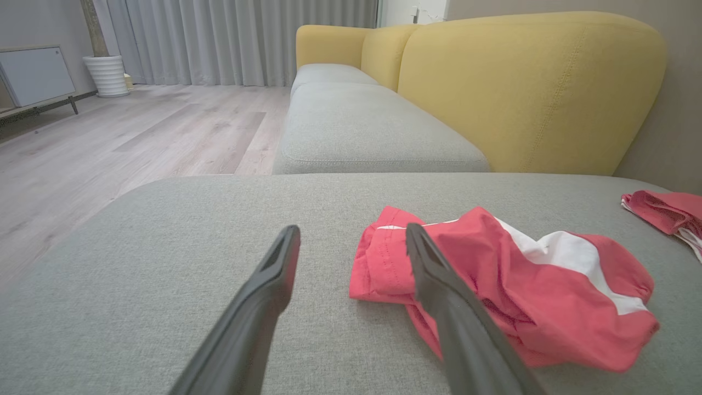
[INFO] the spot at (93, 263) depth (from camera): 268 mm
[INFO] measured distance the spot at (93, 263) to the garment at (510, 291): 390 mm
[INFO] the spot at (136, 141) / the spot at (83, 299) distance: 1765 mm
